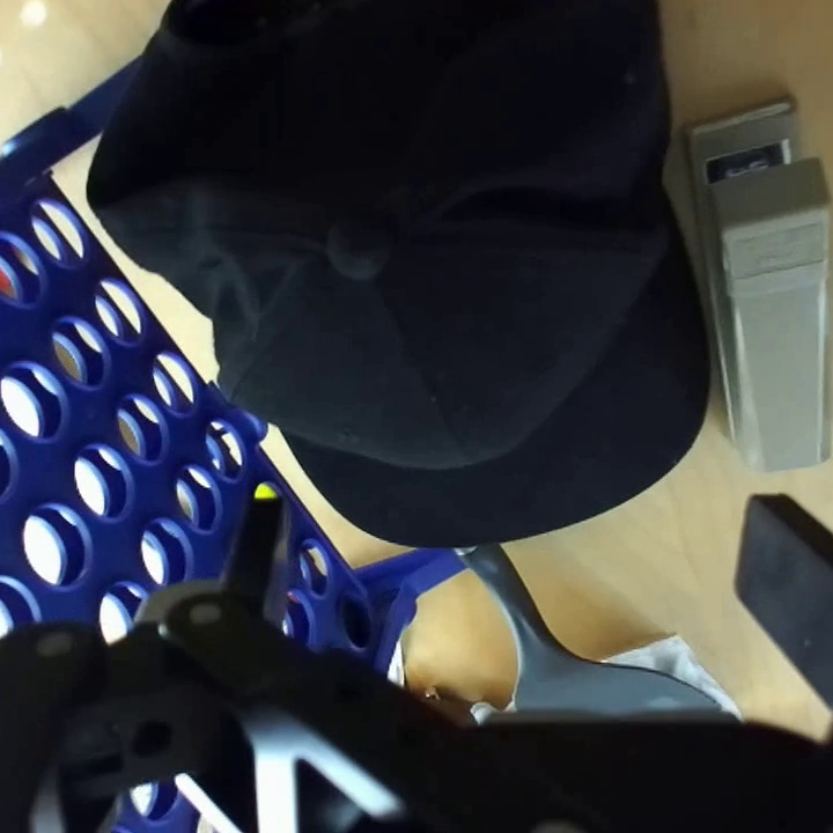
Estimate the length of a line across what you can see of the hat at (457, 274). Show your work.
Physical size ≈ 19.4 cm
Edge pixels: (154, 274), (691, 274)
Apparent size = 691 - 154 = 537 px
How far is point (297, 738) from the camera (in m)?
0.089
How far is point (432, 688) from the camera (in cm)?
49.4
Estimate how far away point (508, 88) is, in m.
0.224
